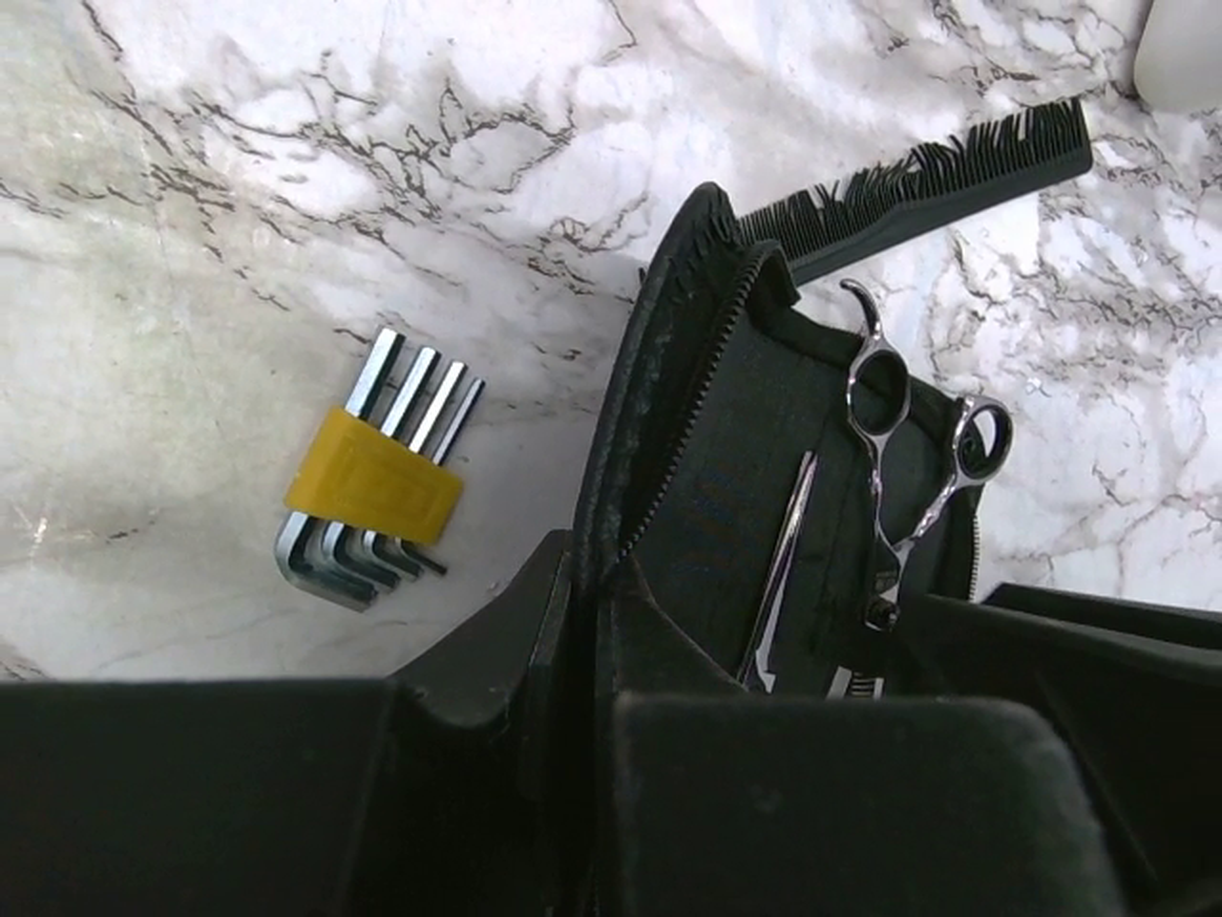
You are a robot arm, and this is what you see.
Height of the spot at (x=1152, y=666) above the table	9.2 cm
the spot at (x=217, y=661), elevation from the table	0.0 cm
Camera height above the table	17.2 cm
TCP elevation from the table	3.9 cm
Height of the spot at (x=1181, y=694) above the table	9.8 cm
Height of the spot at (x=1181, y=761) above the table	10.0 cm
